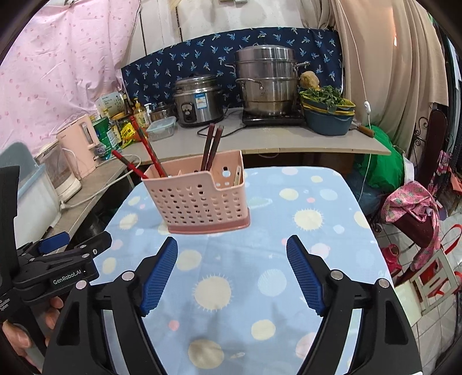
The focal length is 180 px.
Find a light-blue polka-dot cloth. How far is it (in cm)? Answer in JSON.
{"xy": [233, 311], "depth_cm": 23.3}
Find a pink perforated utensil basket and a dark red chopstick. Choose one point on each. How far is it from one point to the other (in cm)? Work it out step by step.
Pink perforated utensil basket: at (195, 202), depth ≈ 32.1 cm
Dark red chopstick: at (116, 154), depth ≈ 25.7 cm
Gap in the image plane ≈ 15.7 cm
Depth gap = 32.1 − 25.7 = 6.4 cm
Distance = √(gap in the image plane² + depth gap²) = √(15.7² + 6.4²) = 17.0 cm
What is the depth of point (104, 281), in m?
0.285
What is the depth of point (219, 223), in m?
0.357
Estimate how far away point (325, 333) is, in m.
0.037
